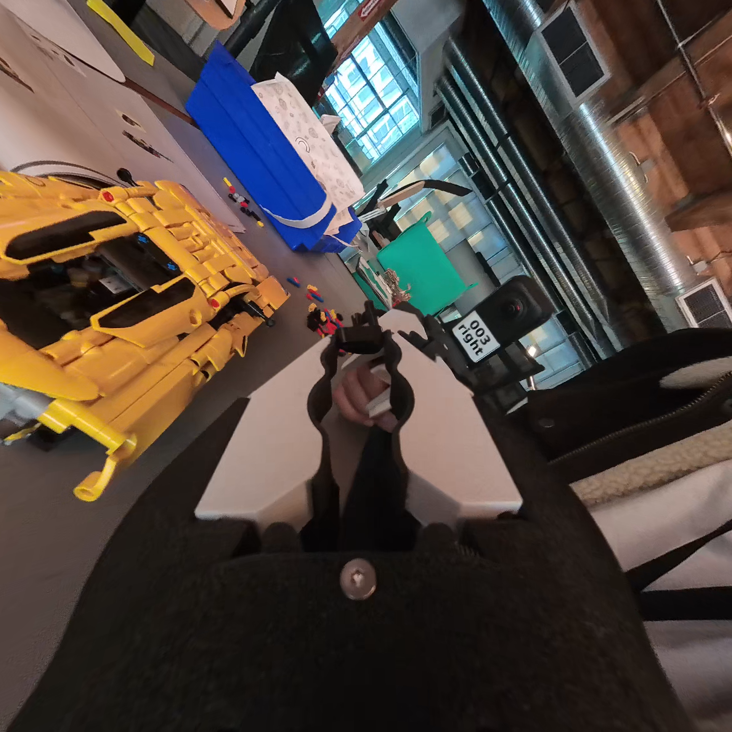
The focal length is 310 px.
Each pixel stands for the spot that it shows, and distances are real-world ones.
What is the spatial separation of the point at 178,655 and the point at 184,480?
0.113ft

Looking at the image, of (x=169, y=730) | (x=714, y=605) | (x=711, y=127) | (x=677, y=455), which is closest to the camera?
(x=169, y=730)

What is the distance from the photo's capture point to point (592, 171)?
301.9cm

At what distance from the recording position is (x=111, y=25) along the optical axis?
0.417 meters

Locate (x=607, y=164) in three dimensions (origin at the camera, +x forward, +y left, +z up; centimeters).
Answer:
(284.5, -223.4, 186.3)

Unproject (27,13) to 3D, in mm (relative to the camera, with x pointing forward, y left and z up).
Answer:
(274, 302, 314)

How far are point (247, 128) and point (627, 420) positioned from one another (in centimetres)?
60.6

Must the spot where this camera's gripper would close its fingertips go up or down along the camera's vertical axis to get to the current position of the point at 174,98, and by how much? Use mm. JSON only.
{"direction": "up", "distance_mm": 387}

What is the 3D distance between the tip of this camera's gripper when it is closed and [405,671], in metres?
0.125

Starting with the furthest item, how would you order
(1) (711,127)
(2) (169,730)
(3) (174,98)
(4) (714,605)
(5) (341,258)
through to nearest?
1. (1) (711,127)
2. (5) (341,258)
3. (3) (174,98)
4. (4) (714,605)
5. (2) (169,730)

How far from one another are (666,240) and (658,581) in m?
4.069

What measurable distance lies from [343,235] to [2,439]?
0.650 metres

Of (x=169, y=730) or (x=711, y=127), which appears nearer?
(x=169, y=730)

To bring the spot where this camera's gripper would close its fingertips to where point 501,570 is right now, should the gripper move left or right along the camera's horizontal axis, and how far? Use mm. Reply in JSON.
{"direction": "right", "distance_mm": 23}

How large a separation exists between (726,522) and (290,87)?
795mm

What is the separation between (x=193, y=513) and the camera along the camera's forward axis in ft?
0.207

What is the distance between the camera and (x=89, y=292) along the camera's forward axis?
131 millimetres

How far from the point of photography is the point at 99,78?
12.55 inches

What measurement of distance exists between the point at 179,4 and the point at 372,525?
514.7 cm

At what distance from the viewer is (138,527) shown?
0.198 ft

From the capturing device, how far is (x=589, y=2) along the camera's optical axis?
2.631 m

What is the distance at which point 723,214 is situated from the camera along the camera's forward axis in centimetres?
266.6

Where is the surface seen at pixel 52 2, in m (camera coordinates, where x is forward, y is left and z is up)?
(0.320, 0.326, 0.379)

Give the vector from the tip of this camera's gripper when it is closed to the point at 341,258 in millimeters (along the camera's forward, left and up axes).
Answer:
(645, 63, 265)

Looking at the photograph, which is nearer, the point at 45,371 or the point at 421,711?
the point at 421,711

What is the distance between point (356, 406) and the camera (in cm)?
27.5

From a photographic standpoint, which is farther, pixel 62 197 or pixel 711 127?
pixel 711 127
